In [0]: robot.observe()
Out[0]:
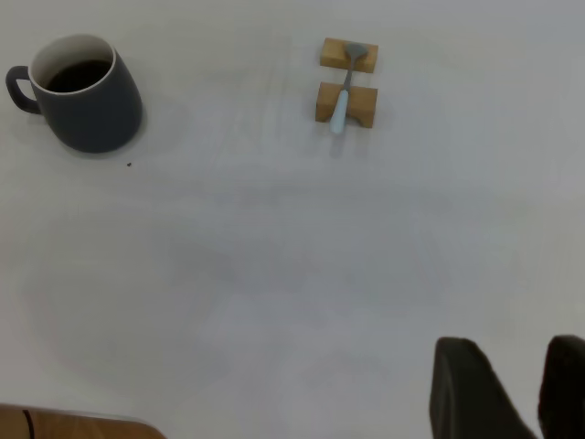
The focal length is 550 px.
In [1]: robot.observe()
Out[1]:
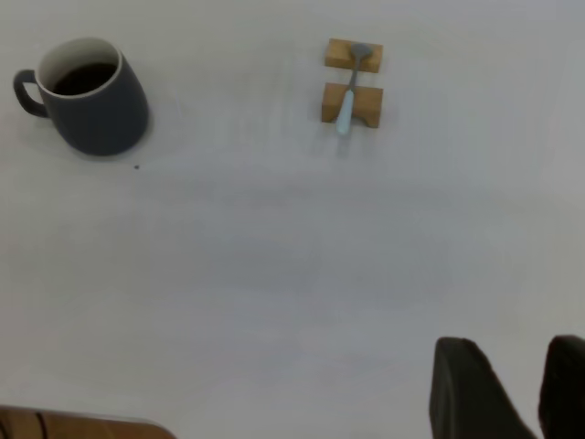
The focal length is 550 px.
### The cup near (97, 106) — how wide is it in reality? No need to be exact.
9 cm.

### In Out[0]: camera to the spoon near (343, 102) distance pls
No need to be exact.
56 cm.

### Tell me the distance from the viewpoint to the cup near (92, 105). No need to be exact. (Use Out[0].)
51 cm.

